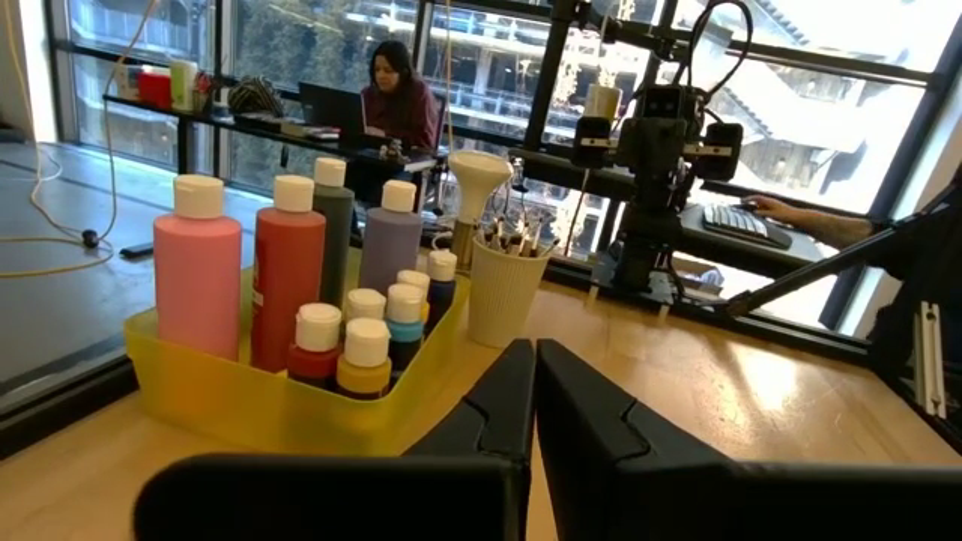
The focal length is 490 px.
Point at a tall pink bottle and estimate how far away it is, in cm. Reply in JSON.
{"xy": [196, 233], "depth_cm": 28.9}
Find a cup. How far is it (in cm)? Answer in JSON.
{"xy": [505, 275], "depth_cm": 49.1}
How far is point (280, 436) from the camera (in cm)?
31.1
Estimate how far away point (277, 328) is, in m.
0.37
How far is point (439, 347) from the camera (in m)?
0.42
